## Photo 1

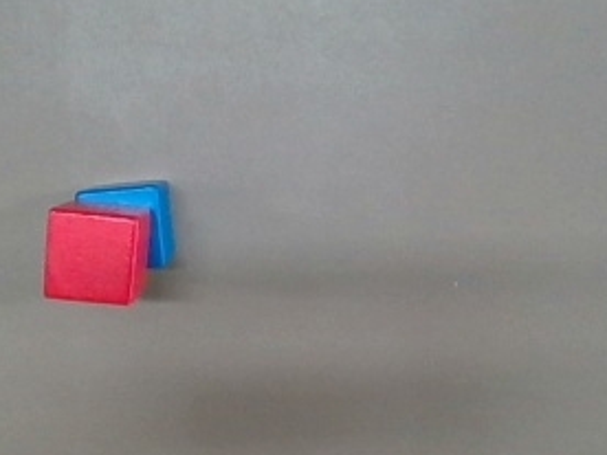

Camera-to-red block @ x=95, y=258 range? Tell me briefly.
Around 0.448 m.
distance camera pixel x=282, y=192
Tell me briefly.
About 0.547 m from the camera.
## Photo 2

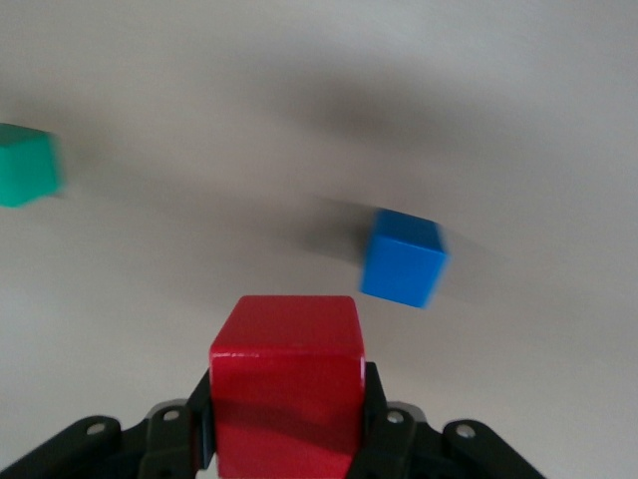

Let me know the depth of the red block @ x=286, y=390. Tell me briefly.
0.126 m.
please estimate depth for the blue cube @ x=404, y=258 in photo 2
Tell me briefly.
0.268 m, roughly.
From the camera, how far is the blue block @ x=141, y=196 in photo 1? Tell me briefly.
Roughly 0.500 m.
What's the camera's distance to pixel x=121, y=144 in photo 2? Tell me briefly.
I'd estimate 0.311 m.
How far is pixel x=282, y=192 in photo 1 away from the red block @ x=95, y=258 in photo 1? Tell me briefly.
It's about 0.144 m.
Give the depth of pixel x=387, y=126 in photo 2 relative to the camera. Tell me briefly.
About 0.274 m.
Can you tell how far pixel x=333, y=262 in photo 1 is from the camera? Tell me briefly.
Pixel x=333, y=262 in photo 1 sits about 0.554 m away.
